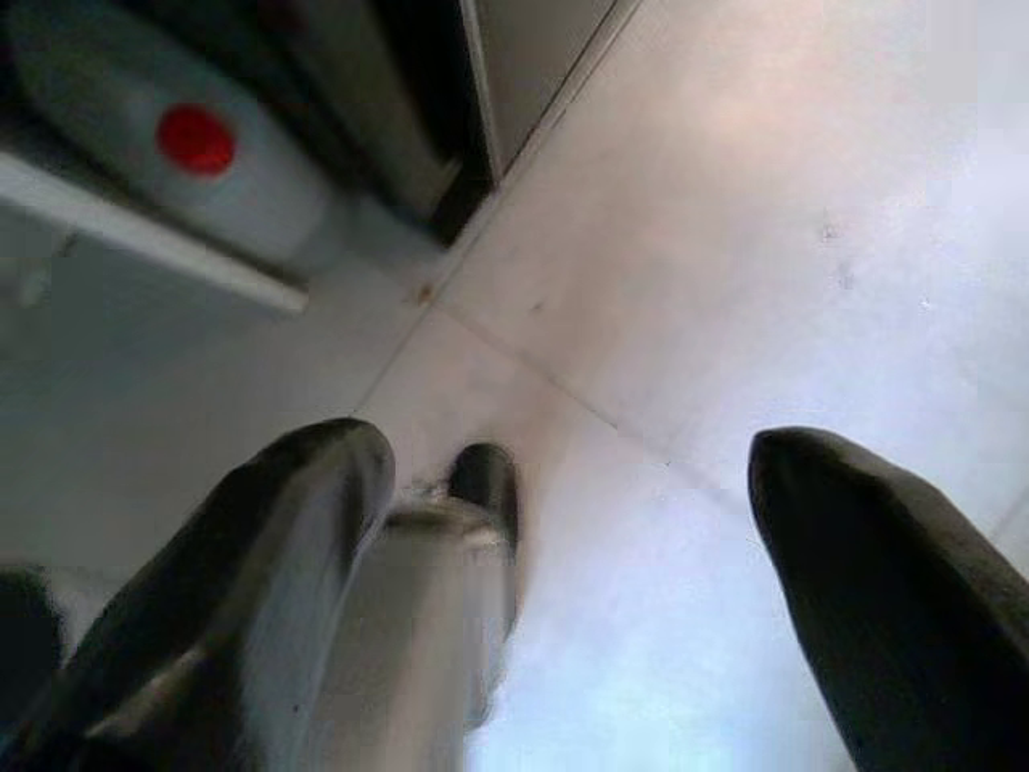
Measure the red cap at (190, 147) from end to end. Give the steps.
Actual span ≈ 4.1 cm
Opposite edges: (175, 163), (219, 118)
Span in pixels = √((219 − 175)² + (163 − 118)²) = 63 px
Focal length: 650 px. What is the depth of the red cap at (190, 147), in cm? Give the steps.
Depth = focal length × actual span ÷ span in pixels = 650 × 4.1 ÷ 63 = 42.3 cm
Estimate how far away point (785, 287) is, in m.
0.603
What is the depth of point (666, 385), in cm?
60.8
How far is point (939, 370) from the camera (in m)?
0.594
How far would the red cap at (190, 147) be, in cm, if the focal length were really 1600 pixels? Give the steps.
Depth = focal length × actual span ÷ span in pixels = 1600 × 4.1 ÷ 63 = 104.1 cm
